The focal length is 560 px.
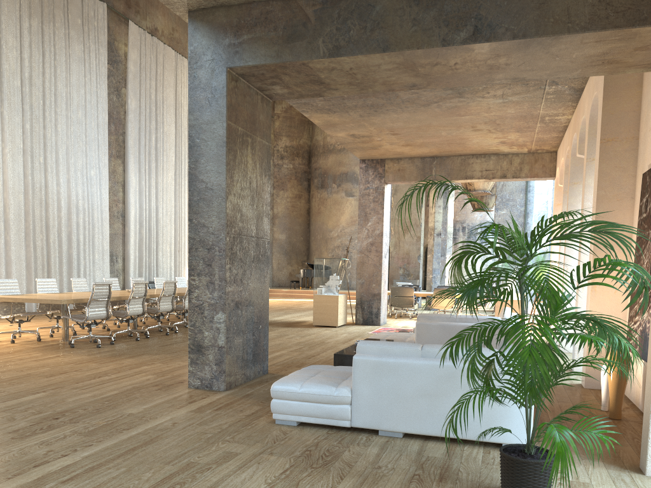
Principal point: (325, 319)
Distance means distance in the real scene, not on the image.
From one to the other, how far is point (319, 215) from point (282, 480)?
25.2 meters

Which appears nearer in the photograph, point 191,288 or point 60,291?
point 191,288

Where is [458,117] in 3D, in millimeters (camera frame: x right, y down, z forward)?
(2194, -3350, 9248)

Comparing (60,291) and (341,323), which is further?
(60,291)

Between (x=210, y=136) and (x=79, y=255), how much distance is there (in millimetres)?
11173

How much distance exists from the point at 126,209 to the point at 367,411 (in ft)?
49.3

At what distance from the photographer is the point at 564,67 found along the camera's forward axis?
5.34 m

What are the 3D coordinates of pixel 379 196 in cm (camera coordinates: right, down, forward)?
(124, -284, 1291)

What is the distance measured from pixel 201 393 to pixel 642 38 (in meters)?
5.09

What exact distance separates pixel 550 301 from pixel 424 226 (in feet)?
80.7

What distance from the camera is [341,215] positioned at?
27.0m

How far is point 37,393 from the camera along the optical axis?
18.3ft

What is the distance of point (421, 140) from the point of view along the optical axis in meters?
11.0

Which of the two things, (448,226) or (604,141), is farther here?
(448,226)

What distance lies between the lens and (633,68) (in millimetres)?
5333

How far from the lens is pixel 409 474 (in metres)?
3.55

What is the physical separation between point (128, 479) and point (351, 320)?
11214 mm

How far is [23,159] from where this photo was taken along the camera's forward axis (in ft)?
44.2

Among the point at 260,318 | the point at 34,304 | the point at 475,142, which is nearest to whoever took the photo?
the point at 260,318

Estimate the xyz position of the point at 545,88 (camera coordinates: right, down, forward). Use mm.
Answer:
(3041, -3198, 7736)

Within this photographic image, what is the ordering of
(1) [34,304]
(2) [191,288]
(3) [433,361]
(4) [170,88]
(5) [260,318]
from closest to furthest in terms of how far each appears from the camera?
(3) [433,361], (2) [191,288], (5) [260,318], (1) [34,304], (4) [170,88]

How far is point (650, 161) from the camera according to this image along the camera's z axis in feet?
18.1

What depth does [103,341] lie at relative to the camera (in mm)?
9442
